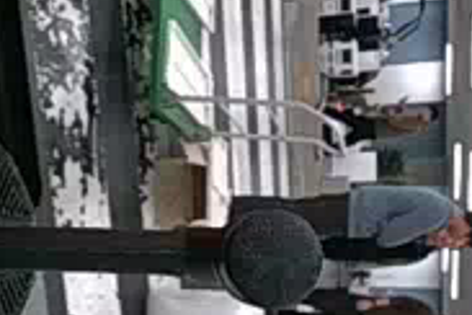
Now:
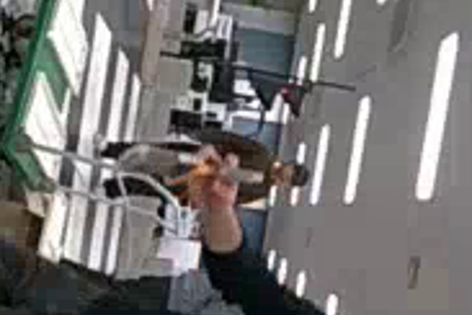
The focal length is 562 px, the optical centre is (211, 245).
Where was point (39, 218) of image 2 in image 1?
[202, 166]
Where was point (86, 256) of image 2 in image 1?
[257, 190]
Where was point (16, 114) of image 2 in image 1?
[156, 70]
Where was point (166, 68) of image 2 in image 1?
out of view
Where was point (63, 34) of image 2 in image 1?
out of view
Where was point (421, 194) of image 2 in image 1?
out of view
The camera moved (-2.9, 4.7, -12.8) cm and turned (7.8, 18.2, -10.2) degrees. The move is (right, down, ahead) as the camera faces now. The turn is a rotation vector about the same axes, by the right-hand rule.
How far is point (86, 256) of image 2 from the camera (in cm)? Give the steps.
Match in image 1: (257, 190)
Lens distortion: small
Without the rotation = (257, 190) rotated by (-7.8, -18.2, 10.2) degrees = (79, 260)
Disparity in x = 79 - 86 = -7 px, too small to triangulate
Depth ~ 518.5 cm
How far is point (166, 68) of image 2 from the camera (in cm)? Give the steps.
Match in image 1: out of view, so can't triangulate
Depth ~ 685.3 cm
